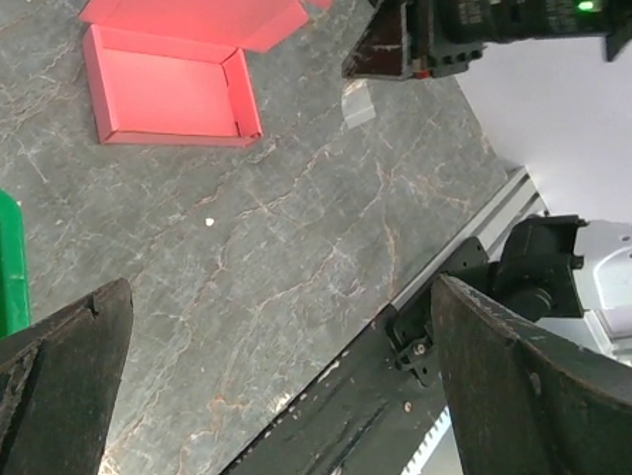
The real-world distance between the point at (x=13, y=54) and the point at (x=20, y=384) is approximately 13 in.
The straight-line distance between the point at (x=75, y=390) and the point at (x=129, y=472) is 10 in.
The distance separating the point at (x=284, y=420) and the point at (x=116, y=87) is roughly 11 in.
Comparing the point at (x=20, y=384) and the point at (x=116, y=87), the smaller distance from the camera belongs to the point at (x=20, y=384).
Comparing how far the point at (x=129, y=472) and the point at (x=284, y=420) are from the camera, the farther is the point at (x=284, y=420).
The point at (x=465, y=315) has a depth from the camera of 5 in.
